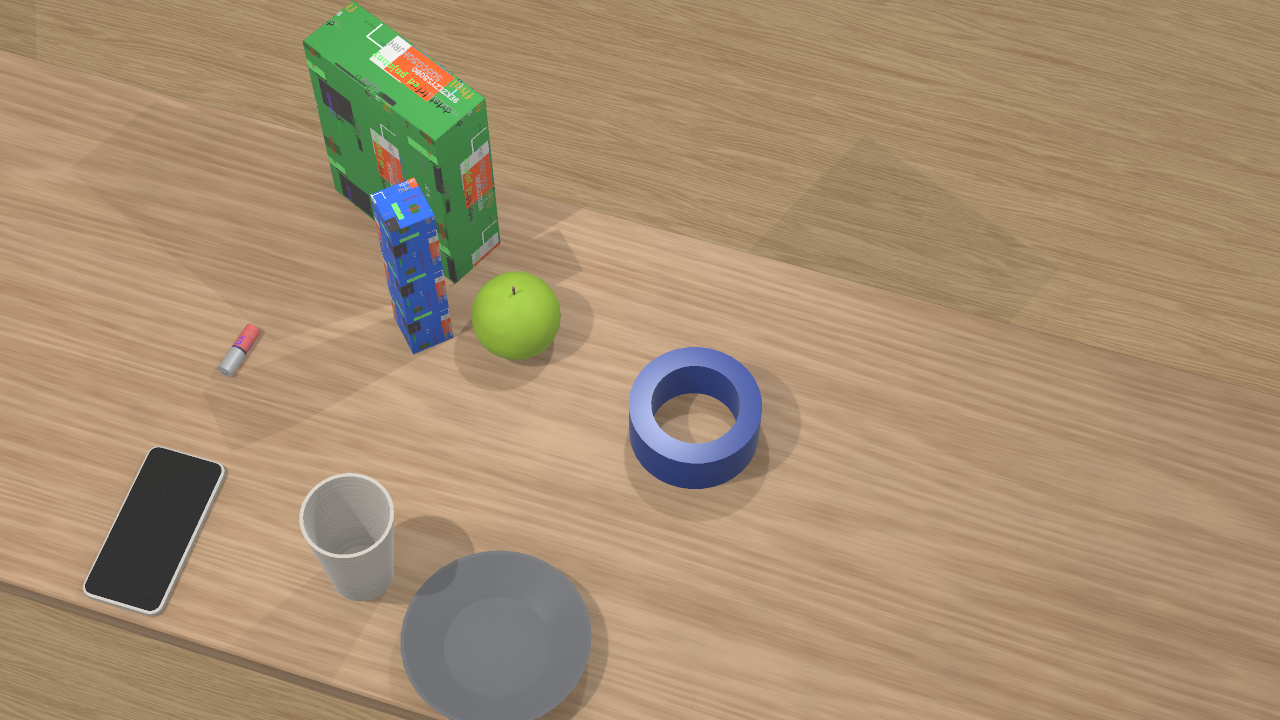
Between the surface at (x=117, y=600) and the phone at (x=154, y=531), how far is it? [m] 0.07 meters
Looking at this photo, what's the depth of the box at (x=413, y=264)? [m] 1.69 meters
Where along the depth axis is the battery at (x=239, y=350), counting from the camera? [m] 1.79 meters
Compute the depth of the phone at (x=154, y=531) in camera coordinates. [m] 1.71 meters
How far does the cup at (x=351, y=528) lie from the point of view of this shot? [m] 1.68 meters
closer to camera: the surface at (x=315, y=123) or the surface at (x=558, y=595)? the surface at (x=558, y=595)
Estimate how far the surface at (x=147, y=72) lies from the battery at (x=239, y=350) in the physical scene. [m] 1.45 meters
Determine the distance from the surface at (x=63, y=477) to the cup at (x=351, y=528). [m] 0.27 meters
